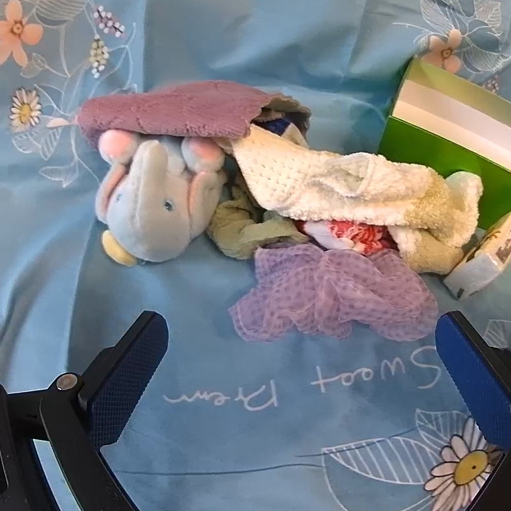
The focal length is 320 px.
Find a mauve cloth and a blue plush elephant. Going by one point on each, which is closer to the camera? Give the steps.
Mauve cloth: pixel (310, 287), depth ≈ 14.4 cm
Blue plush elephant: pixel (157, 199), depth ≈ 17.4 cm
Depths: 14.4 < 17.4
Answer: mauve cloth
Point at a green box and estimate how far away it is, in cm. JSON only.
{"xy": [448, 124], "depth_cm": 40.0}
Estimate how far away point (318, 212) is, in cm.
18.2
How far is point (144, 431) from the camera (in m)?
0.135
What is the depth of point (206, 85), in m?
0.236
